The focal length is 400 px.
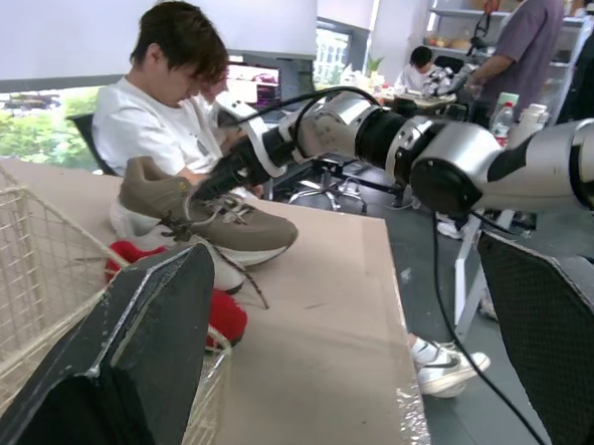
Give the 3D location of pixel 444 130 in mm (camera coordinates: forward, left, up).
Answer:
(342, -127, 80)

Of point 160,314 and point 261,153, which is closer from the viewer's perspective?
point 160,314

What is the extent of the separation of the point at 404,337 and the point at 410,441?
12.7 cm

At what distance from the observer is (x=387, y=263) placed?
56.3 centimetres

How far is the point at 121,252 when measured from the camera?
386mm

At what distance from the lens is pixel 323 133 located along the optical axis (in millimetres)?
398

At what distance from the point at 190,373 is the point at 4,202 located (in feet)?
0.72

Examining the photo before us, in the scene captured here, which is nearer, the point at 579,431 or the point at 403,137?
the point at 579,431

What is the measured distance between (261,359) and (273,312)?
2.72 inches

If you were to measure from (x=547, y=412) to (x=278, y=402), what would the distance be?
11.23 inches

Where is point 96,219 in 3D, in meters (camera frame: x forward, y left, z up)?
(0.544, 0.271, 0.004)

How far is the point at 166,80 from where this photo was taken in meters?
0.90

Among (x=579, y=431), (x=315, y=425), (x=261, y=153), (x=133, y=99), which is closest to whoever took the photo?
(x=579, y=431)

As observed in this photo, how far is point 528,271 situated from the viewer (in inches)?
3.11

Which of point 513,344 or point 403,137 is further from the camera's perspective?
point 403,137

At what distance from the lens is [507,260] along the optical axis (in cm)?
8.8

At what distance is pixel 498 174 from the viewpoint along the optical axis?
308mm

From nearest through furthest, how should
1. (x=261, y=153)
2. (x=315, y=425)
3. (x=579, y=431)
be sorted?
(x=579, y=431), (x=315, y=425), (x=261, y=153)

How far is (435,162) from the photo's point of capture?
322mm

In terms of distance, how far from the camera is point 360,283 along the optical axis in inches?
19.92

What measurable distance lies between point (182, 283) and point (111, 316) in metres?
0.02

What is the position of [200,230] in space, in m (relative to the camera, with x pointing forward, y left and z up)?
(0.459, 0.110, -0.009)

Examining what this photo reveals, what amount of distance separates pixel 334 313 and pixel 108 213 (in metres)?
0.35
